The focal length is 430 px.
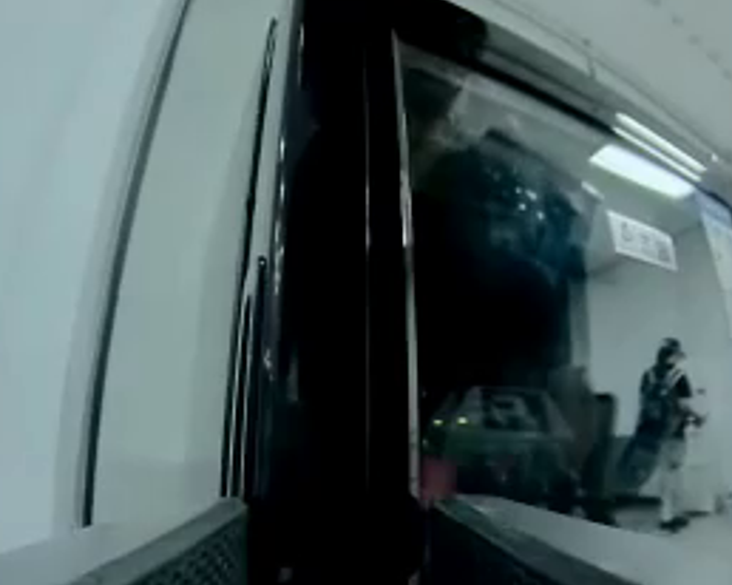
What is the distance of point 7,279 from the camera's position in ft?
1.773

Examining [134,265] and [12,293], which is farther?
[134,265]

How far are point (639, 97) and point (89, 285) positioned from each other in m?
2.967

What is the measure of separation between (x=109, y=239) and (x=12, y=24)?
52.7cm

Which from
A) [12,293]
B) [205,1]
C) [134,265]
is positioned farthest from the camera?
[205,1]

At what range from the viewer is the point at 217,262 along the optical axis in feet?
2.765

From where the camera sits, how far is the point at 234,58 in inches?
39.49

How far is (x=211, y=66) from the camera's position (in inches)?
38.01

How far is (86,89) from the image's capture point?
66.1cm

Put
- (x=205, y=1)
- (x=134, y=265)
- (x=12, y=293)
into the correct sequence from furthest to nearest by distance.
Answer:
(x=205, y=1), (x=134, y=265), (x=12, y=293)

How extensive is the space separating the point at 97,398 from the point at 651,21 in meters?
3.026

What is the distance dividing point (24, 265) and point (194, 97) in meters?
0.578

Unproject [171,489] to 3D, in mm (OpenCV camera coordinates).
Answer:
(-343, 356, 678)

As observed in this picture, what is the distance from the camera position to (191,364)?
0.760m

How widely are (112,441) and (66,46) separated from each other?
0.776 meters

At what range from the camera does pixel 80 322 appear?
1.964 ft

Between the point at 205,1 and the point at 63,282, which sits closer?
the point at 63,282

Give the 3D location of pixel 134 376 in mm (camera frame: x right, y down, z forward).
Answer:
(-418, 154, 704)

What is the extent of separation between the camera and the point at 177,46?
0.937 m

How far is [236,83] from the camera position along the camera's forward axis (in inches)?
38.80

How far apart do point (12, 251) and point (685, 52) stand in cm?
336.7

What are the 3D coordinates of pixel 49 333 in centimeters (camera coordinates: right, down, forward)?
(-48.4, 6.4, 55.7)

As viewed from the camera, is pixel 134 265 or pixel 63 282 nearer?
pixel 63 282
